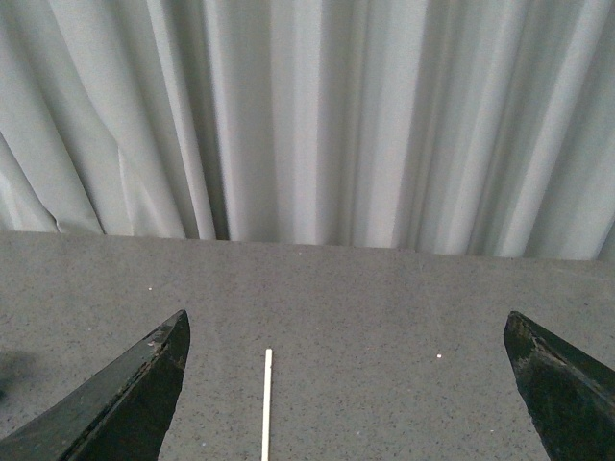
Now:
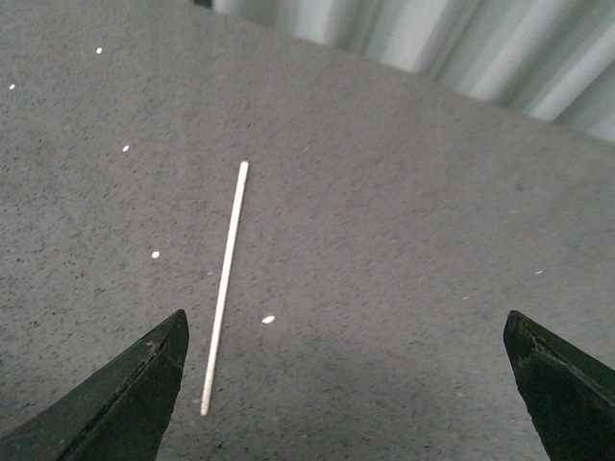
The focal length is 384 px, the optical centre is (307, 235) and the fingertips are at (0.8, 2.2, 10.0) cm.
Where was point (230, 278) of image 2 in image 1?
[269, 453]
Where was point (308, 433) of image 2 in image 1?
out of view
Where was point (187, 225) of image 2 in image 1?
[228, 412]
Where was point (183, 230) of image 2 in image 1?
[224, 418]
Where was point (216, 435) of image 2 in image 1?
out of view
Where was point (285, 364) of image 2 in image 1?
out of view
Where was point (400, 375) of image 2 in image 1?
out of view
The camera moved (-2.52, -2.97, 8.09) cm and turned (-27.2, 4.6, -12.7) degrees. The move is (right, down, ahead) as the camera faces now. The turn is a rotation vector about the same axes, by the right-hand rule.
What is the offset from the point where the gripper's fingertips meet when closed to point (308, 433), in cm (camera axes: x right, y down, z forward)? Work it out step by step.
In image 1: out of view, so can't triangulate
Depth by eye ≈ 27.1 cm
Right of the camera ≈ 0.1 cm
Down from the camera ≈ 14.2 cm
From the fingertips = (right, down, depth) - fingertips = (0.1, 14.2, 27.1) - (0.8, 2.2, 10.0) = (-0.7, 12.0, 17.1) cm
If I closed now, would that point be between the fingertips? no
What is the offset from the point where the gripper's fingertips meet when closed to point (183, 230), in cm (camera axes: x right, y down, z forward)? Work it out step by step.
In image 1: (224, 418)
Lens distortion: small
With the camera's turn undone = (224, 418) rotated by (27.2, -4.6, 12.7) degrees = (183, 203)
Shift in y = 203 - 230 = -27 px
Pixels from centre = 203 - 235 = -32 px
Depth = (focal length * move down - pixels from centre * move ahead) / shift = (384 * (-2.97) - (-32) * 8.09) / (-27) = (-1140.48 - (-258.88)) / (-27) = -881.6 / (-27) = 32.7 cm
Right of the camera = (x - centre x) * depth / focal length = (183 - 307) * 32.7 / 384 = -10.6 cm
Down from the camera = (y - centre y) * depth / focal length = (230 - 235) * 32.7 / 384 = -0.4 cm
From the fingertips = (right, down, depth) - fingertips = (-10.6, -0.4, 32.7) - (0.8, 2.2, 10.0) = (-11.4, -2.6, 22.7) cm
If I closed now, would that point be between the fingertips? no
